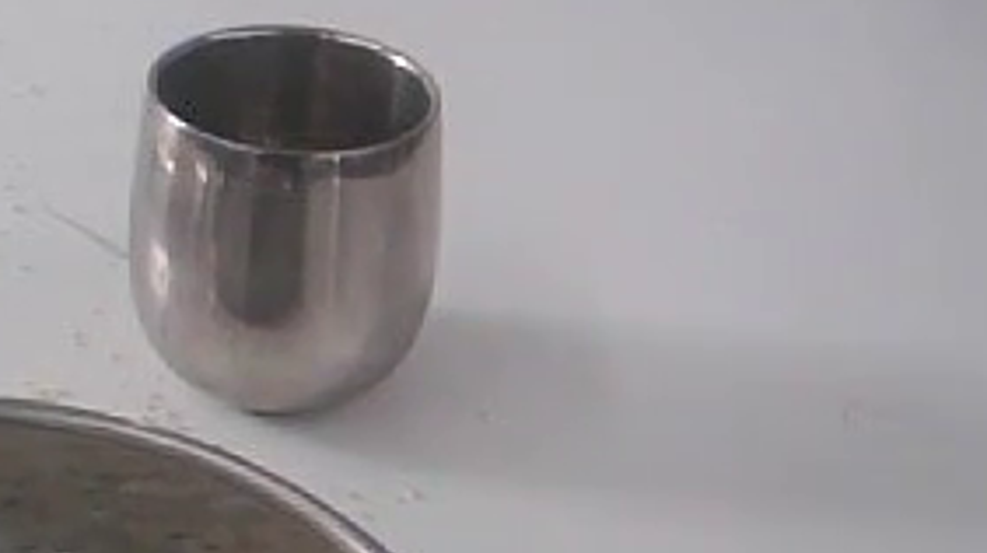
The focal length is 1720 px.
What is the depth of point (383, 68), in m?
0.416
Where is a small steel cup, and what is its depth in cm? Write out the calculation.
Position in the image: (225, 253)
Edge pixels: (285, 29), (285, 411)
Size in pixels = 411 - 29 = 382 px
True size ≈ 9.4 cm
Depth = focal length · true size / size in pixels = 1720 · 9.4 / 382 = 42.3 cm
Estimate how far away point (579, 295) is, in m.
0.480
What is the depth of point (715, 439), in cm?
43.0
